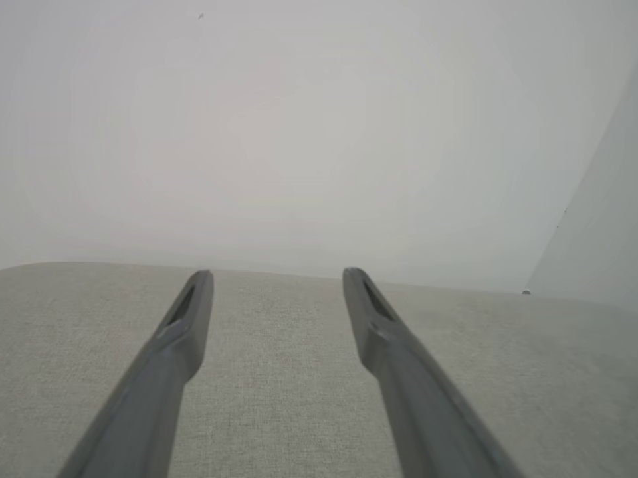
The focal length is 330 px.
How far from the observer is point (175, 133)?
0.491 m

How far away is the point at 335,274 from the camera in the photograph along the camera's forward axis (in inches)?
26.77

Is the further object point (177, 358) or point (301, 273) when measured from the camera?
point (301, 273)

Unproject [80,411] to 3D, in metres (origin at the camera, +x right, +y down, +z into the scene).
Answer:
(-0.176, 0.129, 0.222)

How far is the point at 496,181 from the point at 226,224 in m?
0.535

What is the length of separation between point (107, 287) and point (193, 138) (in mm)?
266

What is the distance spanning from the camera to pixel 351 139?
570 mm

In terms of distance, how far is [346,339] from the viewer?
35.1 cm

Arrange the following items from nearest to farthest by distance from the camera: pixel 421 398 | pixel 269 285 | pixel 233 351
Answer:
pixel 421 398, pixel 233 351, pixel 269 285

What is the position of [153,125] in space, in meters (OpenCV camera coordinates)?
(-0.259, -0.179, 0.476)

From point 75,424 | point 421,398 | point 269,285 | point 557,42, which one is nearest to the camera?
point 421,398

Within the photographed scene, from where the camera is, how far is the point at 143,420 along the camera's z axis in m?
0.057

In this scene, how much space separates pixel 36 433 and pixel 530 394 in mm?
414

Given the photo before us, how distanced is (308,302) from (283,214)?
23.7 centimetres

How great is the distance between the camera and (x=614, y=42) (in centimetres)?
59.6

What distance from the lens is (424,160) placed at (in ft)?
2.044

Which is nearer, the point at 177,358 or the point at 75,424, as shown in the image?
the point at 177,358

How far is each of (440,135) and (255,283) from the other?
1.412ft

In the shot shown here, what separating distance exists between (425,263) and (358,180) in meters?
0.250

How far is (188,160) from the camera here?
1.690 feet

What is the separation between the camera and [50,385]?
0.770ft

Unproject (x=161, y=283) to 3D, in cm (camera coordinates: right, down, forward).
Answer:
(-20.0, 5.7, 39.4)

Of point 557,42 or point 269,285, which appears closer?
point 269,285
